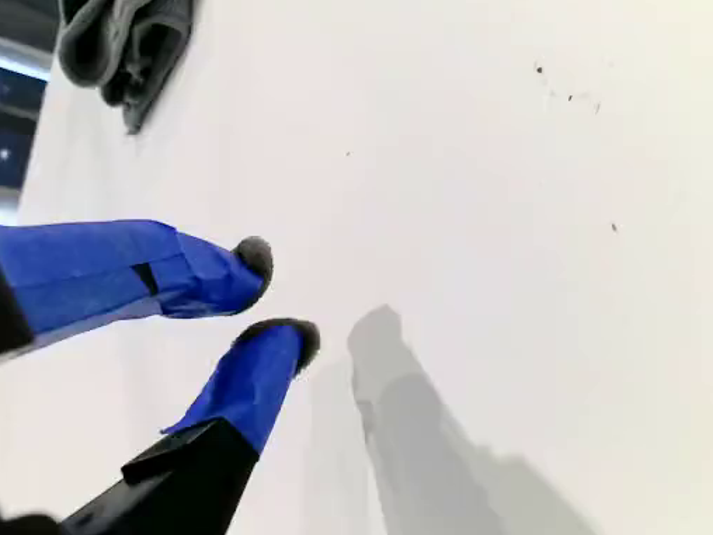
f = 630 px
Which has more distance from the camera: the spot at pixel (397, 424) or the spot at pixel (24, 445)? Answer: the spot at pixel (24, 445)
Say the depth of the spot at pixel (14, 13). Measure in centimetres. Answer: 236.6 centimeters
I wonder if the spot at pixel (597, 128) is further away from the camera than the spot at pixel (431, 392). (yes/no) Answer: no
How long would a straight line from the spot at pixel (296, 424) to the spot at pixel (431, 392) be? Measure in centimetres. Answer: 5.6 centimeters
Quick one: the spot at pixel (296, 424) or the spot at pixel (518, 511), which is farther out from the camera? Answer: the spot at pixel (296, 424)
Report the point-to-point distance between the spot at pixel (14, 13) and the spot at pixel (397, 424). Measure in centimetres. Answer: 275.9 centimeters
